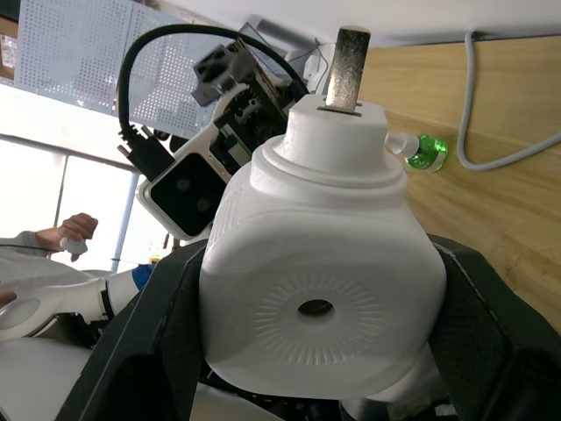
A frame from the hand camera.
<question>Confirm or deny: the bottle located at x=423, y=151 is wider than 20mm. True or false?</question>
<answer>True</answer>
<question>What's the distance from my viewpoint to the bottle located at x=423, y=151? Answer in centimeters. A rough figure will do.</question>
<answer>Close to 40cm.</answer>
